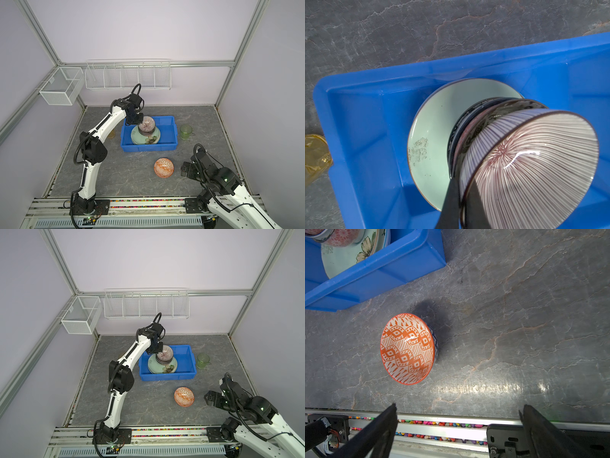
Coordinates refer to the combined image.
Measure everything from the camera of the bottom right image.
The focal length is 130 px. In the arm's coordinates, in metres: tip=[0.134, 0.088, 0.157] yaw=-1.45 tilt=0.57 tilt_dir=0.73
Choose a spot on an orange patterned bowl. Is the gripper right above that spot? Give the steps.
Orange patterned bowl: pixel (407, 348)
Where the gripper would land: (487, 368)
Gap right in the picture ≈ -0.165 m
Gap up in the picture ≈ 0.031 m
Picture right, in the arm's axes = (cos(yaw), sin(yaw)) = (cos(-1.45), sin(-1.45)) = (0.121, -0.993)
Picture up, in the arm's axes = (-sin(yaw), cos(yaw)) = (0.993, 0.121)
Move = gap right × picture right + gap up × picture up = -0.165 × (0.121, -0.993) + 0.031 × (0.993, 0.121) = (0.011, 0.168) m
Target = tip + move = (0.134, 0.088) + (0.011, 0.168) = (0.145, 0.256) m
Distance to move = √(0.011² + 0.168²) = 0.168 m
Lined up (within 0.02 m)? 0.168 ≥ 0.02, so no
